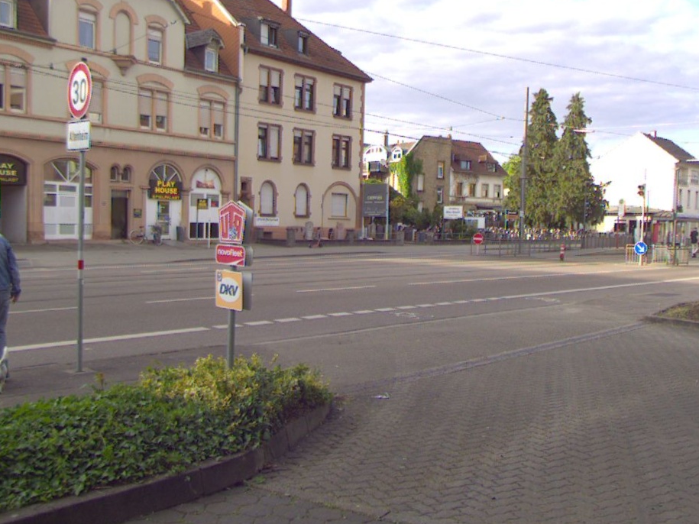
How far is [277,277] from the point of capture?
2067 centimetres

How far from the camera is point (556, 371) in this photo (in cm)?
881

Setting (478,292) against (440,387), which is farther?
(478,292)

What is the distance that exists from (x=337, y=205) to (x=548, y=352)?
42.8 meters

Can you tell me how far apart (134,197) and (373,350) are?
31526 millimetres

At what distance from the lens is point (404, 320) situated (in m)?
13.5

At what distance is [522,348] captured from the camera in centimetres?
1069

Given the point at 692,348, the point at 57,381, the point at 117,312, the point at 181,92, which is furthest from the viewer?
the point at 181,92

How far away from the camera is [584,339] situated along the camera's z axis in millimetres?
11474

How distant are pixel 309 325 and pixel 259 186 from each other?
34589 millimetres

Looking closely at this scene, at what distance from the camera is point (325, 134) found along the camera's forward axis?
5081cm

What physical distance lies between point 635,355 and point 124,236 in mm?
32835

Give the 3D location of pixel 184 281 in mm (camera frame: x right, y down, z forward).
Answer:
(-4165, 476, 18840)

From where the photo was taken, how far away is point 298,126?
48.9 meters

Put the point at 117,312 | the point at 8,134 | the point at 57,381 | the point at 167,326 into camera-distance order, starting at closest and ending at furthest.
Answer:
the point at 57,381 → the point at 167,326 → the point at 117,312 → the point at 8,134

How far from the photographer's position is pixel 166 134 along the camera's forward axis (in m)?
40.6

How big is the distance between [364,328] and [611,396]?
5.47m

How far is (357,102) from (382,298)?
38385 mm

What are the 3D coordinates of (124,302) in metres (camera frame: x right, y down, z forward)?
(-4.36, 0.75, 14.49)

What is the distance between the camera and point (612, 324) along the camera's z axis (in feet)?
43.4

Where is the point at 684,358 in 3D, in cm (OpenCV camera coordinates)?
(417, 116, 951)

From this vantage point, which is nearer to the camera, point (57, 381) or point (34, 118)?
point (57, 381)

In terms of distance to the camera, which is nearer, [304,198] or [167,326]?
[167,326]
